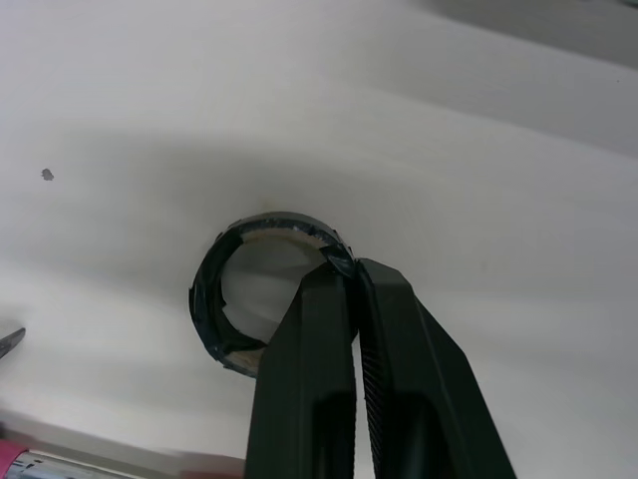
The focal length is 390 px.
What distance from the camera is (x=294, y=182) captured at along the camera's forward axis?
4.05 inches

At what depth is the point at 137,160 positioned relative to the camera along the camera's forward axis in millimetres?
104

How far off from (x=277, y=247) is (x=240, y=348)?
0.090 ft

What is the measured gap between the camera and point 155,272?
0.107 metres

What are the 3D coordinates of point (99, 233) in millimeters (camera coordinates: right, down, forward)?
(-60, -1, 108)

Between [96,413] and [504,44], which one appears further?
[96,413]

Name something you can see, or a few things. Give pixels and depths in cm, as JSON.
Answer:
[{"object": "black tape roll", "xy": [204, 298], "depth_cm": 9.7}]

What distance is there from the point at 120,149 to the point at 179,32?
0.034 metres

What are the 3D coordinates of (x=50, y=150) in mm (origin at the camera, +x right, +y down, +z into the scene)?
(-71, -24, 105)

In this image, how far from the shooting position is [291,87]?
0.327 ft

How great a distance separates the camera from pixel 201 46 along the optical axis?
0.099 m

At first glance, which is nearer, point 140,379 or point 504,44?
point 504,44

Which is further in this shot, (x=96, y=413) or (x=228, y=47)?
(x=96, y=413)

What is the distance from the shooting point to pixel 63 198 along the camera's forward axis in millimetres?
107

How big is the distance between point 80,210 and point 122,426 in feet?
0.221

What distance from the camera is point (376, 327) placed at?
0.068m

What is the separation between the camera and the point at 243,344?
0.334 ft
